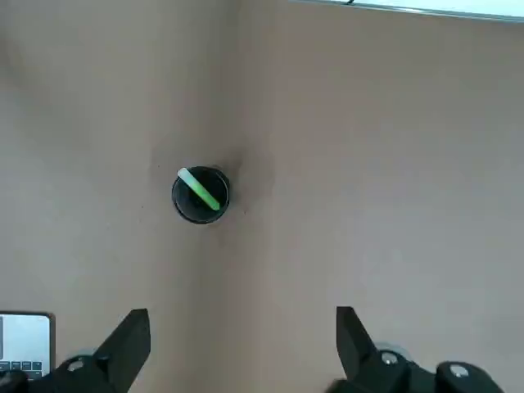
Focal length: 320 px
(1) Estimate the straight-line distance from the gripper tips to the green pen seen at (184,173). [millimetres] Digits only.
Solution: 343
